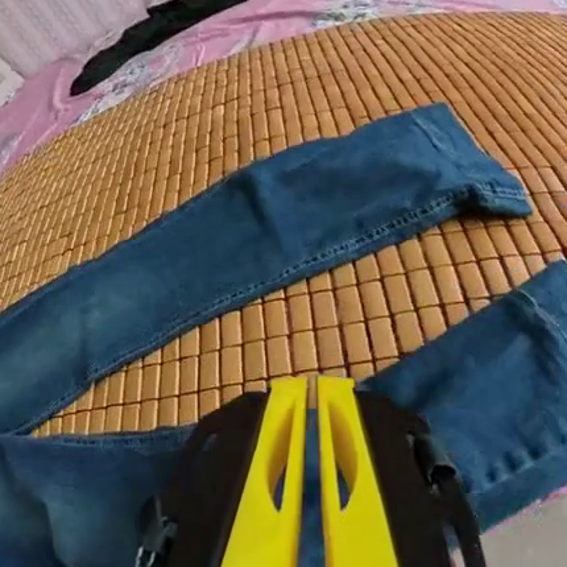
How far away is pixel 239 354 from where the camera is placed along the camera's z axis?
387mm

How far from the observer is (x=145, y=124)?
30.26 inches

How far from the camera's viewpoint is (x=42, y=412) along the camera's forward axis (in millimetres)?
417

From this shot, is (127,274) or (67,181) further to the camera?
(67,181)

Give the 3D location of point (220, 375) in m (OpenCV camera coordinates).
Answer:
(-0.068, 0.095, 0.382)

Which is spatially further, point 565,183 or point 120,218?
point 120,218

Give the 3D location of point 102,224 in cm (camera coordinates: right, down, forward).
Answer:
(-31.2, -11.3, 61.2)

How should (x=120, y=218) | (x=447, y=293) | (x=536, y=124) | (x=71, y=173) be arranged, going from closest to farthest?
1. (x=447, y=293)
2. (x=536, y=124)
3. (x=120, y=218)
4. (x=71, y=173)

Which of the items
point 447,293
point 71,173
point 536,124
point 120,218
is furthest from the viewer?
point 71,173

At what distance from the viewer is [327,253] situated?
411mm

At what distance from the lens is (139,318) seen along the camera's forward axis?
433mm

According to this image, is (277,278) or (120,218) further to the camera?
(120,218)

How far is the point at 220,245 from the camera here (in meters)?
0.441

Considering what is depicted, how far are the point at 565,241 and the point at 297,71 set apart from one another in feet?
1.900

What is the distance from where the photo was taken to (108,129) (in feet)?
2.735

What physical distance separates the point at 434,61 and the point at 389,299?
52.7 cm

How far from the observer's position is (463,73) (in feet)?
1.858

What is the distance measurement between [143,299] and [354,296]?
0.250 metres

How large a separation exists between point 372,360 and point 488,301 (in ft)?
0.440

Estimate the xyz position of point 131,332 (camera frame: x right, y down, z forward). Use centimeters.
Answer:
(-18.6, 5.4, 43.0)

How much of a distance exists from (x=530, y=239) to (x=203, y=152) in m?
0.510

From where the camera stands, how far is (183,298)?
0.431 metres

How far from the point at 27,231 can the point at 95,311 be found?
1.496ft
